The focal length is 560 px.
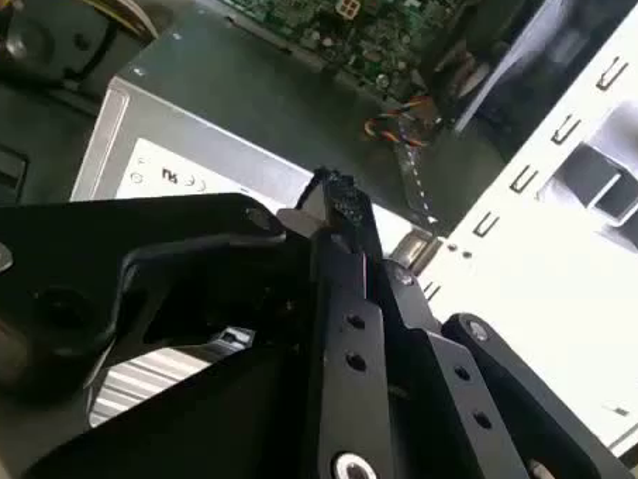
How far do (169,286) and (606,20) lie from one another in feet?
0.554

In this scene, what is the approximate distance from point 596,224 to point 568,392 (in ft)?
0.598

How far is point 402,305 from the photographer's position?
0.366 ft

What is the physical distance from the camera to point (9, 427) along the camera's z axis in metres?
0.063

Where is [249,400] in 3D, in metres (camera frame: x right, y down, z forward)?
(-0.009, 0.022, 0.077)

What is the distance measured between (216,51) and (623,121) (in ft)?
0.874

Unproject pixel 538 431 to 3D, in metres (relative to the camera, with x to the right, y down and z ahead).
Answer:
(0.038, 0.033, 0.096)

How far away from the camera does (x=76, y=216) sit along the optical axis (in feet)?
0.285

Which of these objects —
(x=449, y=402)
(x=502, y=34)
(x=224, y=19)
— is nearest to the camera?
(x=449, y=402)

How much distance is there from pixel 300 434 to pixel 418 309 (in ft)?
0.171

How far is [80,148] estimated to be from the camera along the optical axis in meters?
0.331

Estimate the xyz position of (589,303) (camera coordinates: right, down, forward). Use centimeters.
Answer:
(22.0, 5.2, 45.1)

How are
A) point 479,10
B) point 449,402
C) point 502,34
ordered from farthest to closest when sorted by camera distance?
point 479,10
point 502,34
point 449,402

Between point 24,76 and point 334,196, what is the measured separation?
0.294m

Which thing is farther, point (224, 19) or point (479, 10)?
point (224, 19)

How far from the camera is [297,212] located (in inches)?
5.38

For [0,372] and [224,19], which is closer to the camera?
[0,372]

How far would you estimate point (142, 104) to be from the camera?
0.204 meters

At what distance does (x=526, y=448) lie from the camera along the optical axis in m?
0.097

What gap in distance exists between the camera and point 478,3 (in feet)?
0.826

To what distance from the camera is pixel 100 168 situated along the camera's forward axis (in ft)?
0.717

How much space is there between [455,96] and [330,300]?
0.501 ft
